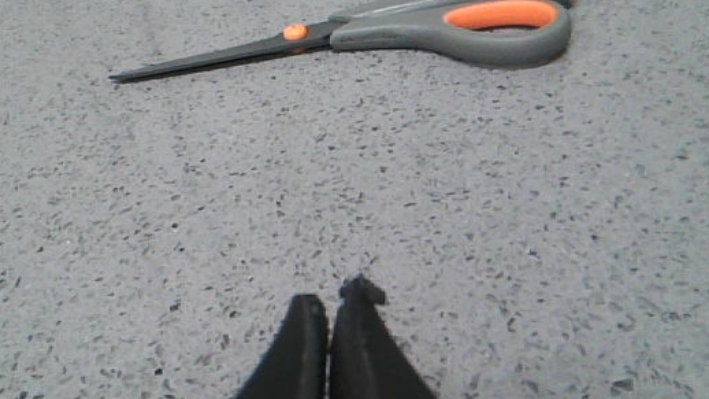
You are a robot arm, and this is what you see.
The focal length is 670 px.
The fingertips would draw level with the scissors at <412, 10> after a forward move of 20 centimetres.
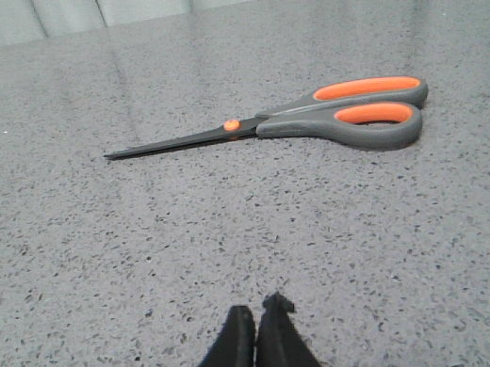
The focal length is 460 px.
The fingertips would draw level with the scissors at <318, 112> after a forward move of 19 centimetres.
